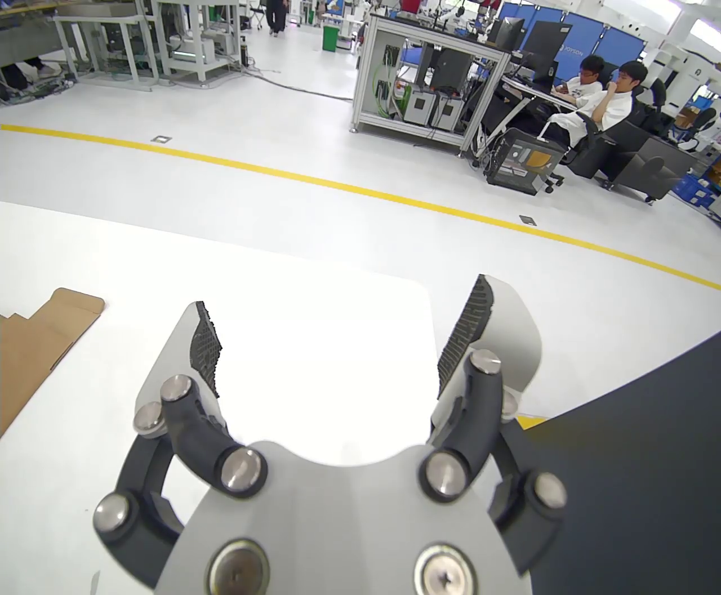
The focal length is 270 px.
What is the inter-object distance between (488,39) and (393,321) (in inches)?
150.41

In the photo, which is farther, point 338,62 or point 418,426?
point 338,62

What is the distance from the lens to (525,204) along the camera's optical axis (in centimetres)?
221.6

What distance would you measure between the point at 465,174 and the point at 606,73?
183.1 centimetres

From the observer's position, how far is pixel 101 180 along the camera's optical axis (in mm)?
1617

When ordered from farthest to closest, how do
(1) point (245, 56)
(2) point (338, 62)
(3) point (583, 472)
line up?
(2) point (338, 62) > (1) point (245, 56) > (3) point (583, 472)

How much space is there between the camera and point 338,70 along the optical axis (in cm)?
425.7

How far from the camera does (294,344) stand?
0.340m

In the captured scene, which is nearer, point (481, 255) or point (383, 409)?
point (383, 409)

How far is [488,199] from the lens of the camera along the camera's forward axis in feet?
7.076

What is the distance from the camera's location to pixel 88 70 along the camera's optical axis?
9.607 ft

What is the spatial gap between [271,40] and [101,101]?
14.471 feet

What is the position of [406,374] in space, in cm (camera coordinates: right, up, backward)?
(7.0, -10.2, -33.6)

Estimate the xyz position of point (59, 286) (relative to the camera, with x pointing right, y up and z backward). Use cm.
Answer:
(-38.8, 1.0, -34.4)

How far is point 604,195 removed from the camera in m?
2.746

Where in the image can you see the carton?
(40, 333)

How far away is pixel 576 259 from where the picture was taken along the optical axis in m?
1.814

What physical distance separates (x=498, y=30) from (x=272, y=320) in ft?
13.200
